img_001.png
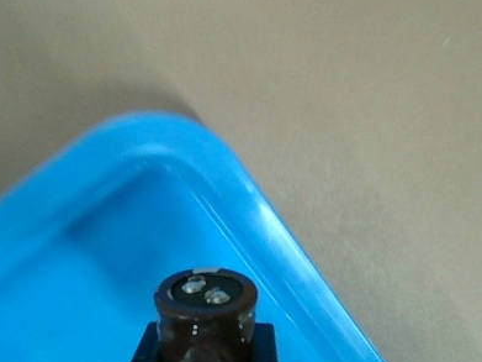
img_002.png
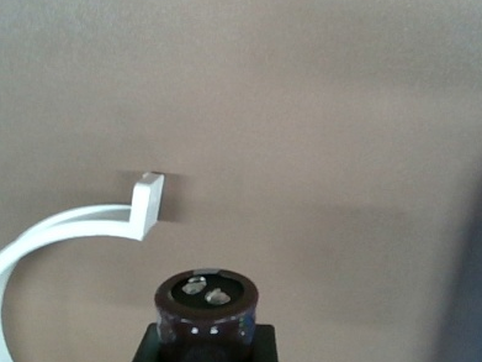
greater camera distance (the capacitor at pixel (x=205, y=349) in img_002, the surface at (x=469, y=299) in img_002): The surface at (x=469, y=299) in img_002.
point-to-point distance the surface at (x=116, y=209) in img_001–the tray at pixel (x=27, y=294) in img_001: 5.3 centimeters.
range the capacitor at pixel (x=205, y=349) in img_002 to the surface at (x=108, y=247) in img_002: 12.8 centimeters.
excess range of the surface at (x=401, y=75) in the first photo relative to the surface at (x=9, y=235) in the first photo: 3.7 centimeters.
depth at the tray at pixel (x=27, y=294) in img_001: 20.0 centimeters.
